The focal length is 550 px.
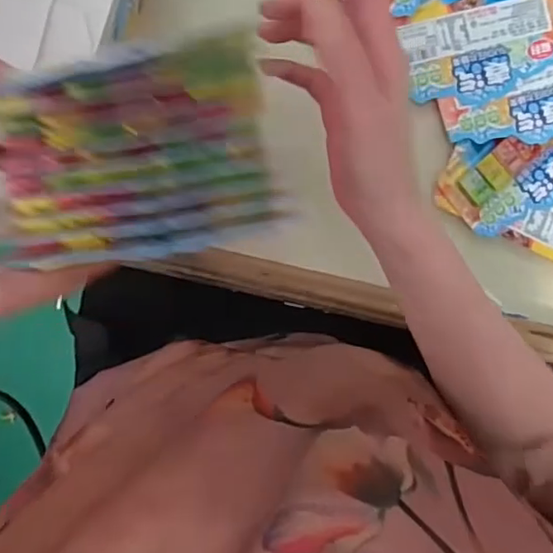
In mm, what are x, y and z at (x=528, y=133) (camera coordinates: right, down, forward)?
(195, -112, 415)

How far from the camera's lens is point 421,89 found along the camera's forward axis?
0.409 m

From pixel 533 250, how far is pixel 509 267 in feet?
0.076

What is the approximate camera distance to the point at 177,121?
0.258 metres

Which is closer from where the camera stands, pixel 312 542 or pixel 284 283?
pixel 312 542

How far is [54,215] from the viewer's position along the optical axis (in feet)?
0.837

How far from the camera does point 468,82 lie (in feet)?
1.341

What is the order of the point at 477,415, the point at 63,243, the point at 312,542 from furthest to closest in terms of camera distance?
the point at 477,415
the point at 63,243
the point at 312,542

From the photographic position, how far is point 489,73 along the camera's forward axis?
1.337 ft

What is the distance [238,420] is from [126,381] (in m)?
0.120

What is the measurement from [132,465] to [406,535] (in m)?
0.124

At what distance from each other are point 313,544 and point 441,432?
11.1cm

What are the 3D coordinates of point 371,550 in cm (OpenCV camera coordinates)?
(3.4, 9.4, 21.3)

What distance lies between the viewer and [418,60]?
0.404 metres

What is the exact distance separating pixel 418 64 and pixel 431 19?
0.116 ft

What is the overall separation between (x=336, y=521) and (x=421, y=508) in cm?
3.7

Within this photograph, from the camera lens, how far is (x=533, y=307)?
0.463m

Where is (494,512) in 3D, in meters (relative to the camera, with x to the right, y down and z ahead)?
(0.092, 0.096, 0.250)

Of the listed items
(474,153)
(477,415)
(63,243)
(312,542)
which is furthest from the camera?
(474,153)

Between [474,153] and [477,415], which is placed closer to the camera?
[477,415]

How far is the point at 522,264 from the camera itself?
0.446 meters

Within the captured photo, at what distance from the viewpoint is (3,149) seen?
0.774ft
